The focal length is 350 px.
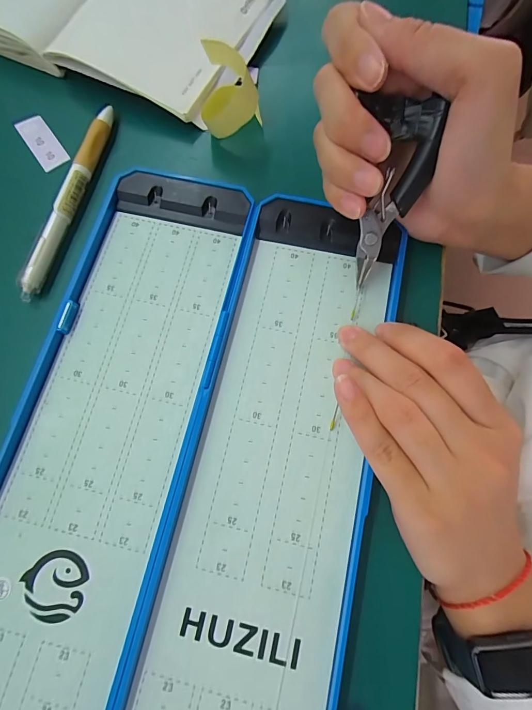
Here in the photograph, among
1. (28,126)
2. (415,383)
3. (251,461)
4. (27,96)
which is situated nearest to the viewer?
(415,383)

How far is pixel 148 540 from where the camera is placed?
16.4 centimetres

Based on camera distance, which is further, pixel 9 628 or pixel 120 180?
pixel 120 180

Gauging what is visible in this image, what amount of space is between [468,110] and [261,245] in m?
0.113

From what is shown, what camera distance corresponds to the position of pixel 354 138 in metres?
0.154

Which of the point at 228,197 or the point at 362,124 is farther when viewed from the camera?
the point at 228,197

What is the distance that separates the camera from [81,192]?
0.217 meters

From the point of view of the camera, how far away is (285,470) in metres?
0.172

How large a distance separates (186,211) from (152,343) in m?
0.084

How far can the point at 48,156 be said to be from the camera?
9.14 inches

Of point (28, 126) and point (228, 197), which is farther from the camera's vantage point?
point (28, 126)

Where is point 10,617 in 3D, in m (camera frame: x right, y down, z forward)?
(-0.114, 0.117, 0.157)

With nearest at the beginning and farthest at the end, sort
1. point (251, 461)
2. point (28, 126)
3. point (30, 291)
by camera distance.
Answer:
point (251, 461) < point (30, 291) < point (28, 126)

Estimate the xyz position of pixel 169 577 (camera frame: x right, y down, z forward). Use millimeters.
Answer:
(-44, 102, 160)

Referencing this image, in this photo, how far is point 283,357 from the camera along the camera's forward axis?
18.8 centimetres

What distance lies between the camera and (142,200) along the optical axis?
21.3 centimetres

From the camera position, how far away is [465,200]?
165 millimetres

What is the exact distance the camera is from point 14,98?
0.269 m

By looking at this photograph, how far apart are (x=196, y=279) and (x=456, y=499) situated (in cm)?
16.7

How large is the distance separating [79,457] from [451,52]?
238 mm

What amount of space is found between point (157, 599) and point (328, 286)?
17.6 cm

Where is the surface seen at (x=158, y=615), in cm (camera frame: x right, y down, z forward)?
(-4.8, 11.6, 15.6)

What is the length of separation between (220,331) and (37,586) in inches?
5.70
